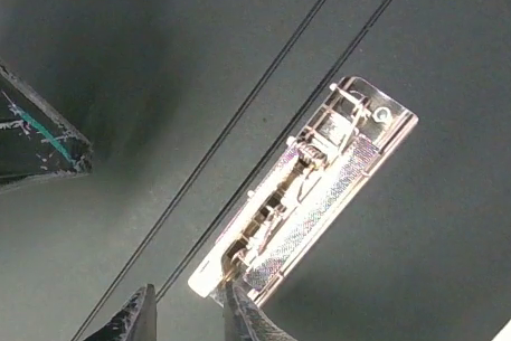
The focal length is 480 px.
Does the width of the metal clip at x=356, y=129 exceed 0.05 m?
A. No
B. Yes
A

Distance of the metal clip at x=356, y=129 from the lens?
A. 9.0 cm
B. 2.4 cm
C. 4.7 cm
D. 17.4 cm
D

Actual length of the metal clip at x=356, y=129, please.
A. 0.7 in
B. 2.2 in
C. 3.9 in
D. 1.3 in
C

